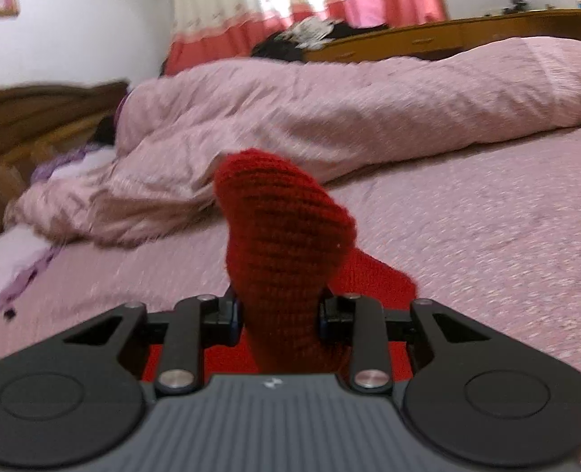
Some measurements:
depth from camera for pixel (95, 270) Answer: About 604 millimeters.
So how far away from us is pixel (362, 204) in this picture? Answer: About 541 millimeters.
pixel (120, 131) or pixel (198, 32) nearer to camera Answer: Pixel (120, 131).
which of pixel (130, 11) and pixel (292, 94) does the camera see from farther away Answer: Pixel (130, 11).
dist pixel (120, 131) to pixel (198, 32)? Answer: About 1553 millimeters.
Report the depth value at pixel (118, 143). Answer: About 1183 millimeters.
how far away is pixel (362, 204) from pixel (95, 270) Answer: About 536 millimeters.
